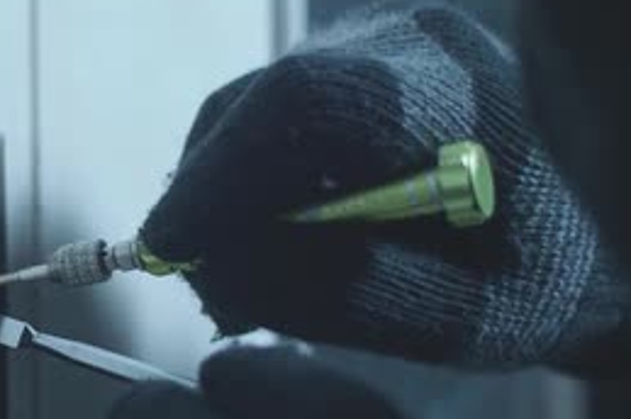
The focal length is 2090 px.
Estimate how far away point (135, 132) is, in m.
0.650
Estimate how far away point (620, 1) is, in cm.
39.0
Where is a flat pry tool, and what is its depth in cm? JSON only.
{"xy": [137, 369], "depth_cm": 58.2}
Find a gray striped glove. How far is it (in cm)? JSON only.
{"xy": [371, 142], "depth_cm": 51.5}
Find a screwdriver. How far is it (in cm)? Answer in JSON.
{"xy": [369, 205], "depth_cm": 51.5}
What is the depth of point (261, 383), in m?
0.501
